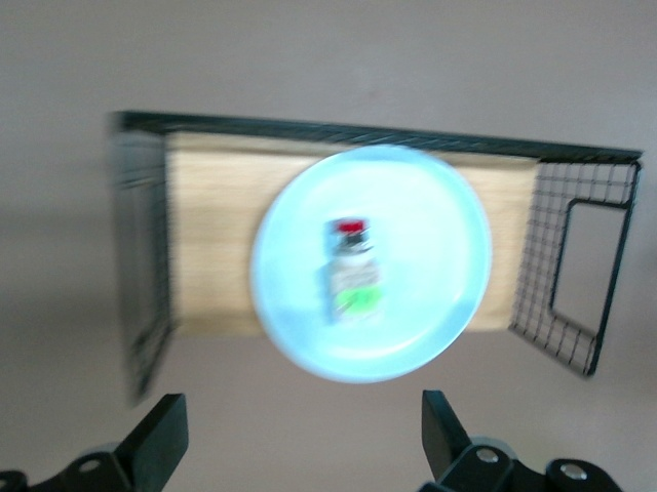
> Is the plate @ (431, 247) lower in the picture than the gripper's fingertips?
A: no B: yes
A: no
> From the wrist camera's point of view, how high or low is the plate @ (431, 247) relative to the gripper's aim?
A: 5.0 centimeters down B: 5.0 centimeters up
B: 5.0 centimeters up
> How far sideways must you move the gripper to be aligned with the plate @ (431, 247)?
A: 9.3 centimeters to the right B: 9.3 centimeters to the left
A: 9.3 centimeters to the right
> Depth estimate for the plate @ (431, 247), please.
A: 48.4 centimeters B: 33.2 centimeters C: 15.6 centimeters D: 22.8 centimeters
B: 33.2 centimeters
